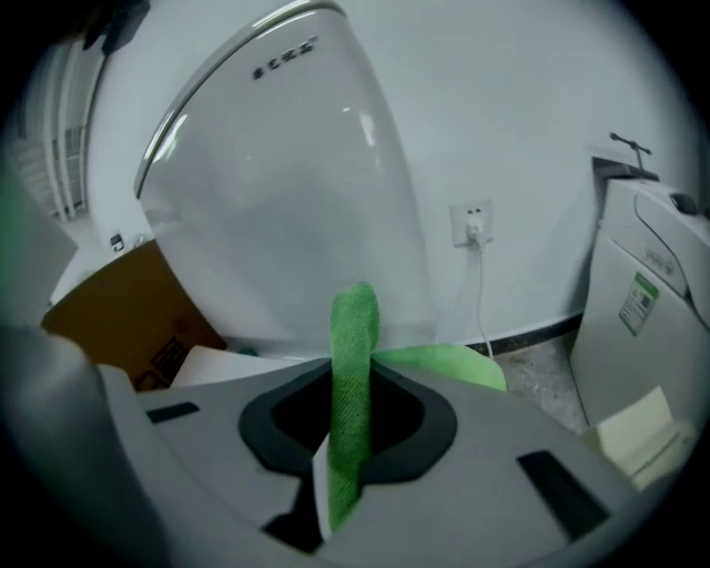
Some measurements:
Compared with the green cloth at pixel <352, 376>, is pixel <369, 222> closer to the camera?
No.
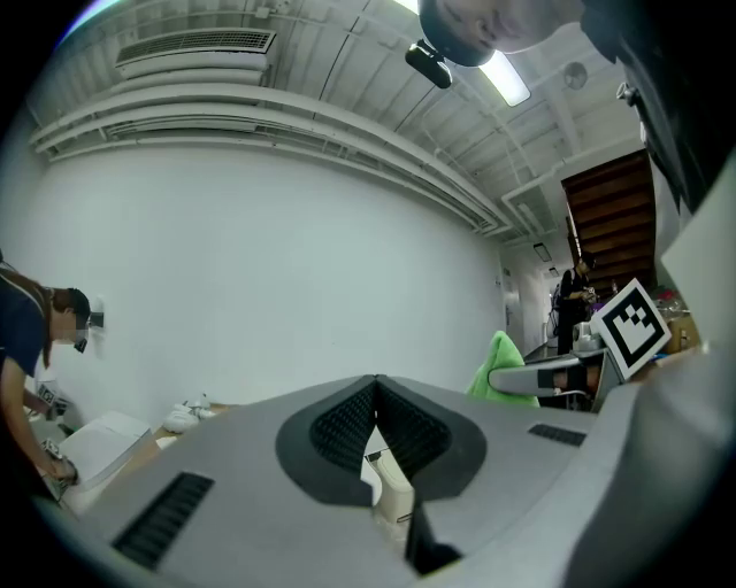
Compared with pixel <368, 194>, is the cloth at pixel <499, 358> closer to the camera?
Yes.
